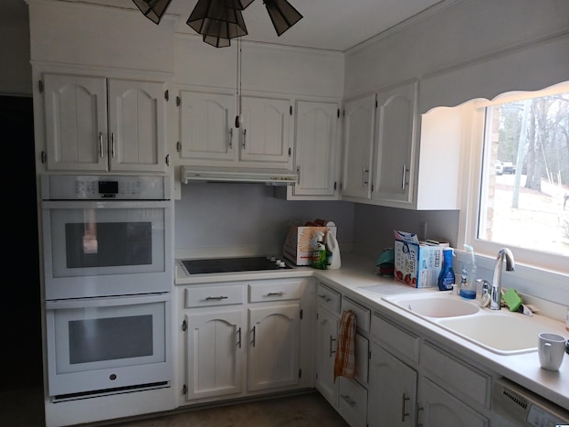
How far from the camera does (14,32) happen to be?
2.79 metres

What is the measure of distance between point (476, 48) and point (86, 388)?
8.85 feet

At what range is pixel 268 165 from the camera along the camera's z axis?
3.04 m

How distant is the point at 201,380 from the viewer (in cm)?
272

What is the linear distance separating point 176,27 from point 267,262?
5.32ft

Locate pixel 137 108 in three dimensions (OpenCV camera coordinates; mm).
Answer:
(-827, -590, 2485)

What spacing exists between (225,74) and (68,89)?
962mm

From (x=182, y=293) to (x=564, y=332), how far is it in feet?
6.39

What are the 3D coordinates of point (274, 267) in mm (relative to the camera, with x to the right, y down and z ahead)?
(-67, 362, 2956)

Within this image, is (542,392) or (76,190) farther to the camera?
(76,190)

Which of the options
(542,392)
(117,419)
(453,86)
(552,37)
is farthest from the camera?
(117,419)

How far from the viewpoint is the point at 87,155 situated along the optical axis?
2.42m

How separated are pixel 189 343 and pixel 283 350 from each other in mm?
617

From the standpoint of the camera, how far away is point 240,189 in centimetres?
330

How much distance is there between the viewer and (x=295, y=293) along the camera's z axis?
285 centimetres

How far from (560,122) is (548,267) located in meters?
0.66

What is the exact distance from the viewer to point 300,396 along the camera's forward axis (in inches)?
117

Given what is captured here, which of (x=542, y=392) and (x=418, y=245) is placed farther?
(x=418, y=245)

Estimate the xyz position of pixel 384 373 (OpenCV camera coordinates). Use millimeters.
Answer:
(487, 781, 2149)

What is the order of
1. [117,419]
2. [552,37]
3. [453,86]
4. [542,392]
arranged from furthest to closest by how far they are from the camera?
1. [117,419]
2. [453,86]
3. [552,37]
4. [542,392]

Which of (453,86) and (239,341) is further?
(239,341)

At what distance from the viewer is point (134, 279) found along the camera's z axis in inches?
98.7

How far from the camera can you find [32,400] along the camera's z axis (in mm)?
2839
